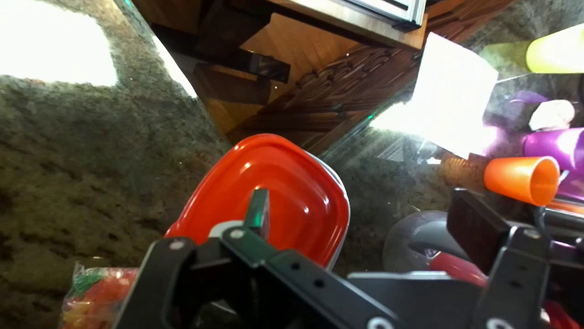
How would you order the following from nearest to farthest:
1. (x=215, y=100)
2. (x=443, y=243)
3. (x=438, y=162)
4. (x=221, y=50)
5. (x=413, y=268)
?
(x=443, y=243)
(x=413, y=268)
(x=438, y=162)
(x=221, y=50)
(x=215, y=100)

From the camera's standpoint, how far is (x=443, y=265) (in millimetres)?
431

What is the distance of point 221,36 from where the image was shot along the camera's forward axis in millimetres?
865

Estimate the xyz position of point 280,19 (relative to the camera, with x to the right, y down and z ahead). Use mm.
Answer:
(-57, -579, 1327)

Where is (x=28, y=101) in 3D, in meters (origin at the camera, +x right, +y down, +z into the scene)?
(-0.247, -0.060, 0.311)

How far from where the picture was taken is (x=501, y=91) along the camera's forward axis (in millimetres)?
569

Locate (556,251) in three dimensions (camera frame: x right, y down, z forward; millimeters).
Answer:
(88, 29, 113)

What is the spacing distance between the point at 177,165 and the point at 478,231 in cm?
31.3

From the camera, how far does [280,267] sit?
90 millimetres

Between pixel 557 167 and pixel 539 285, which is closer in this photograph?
pixel 539 285

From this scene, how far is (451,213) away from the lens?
15.8 centimetres

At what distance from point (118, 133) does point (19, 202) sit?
10.8 cm

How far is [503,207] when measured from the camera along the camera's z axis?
1.949 ft

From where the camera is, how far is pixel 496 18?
0.546 metres

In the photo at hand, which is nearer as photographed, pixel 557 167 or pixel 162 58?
pixel 162 58

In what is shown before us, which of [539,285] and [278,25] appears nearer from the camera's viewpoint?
[539,285]

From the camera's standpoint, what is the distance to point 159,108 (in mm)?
357

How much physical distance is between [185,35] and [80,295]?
1004 millimetres

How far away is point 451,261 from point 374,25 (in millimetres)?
402

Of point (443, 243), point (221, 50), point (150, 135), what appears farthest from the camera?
point (221, 50)

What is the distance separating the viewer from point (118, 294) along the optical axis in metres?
0.341

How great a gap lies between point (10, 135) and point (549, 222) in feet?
2.486

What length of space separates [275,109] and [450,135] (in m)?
0.651
